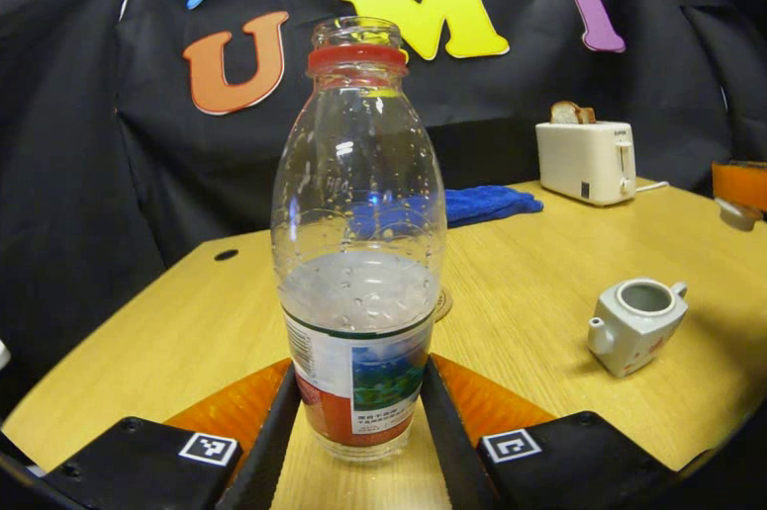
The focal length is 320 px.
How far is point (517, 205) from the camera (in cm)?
50.9
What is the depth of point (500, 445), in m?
0.063
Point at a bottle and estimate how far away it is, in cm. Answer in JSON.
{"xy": [359, 191], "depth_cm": 8.7}
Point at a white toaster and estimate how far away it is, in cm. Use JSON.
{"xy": [584, 149], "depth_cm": 42.5}
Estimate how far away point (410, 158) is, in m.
0.092
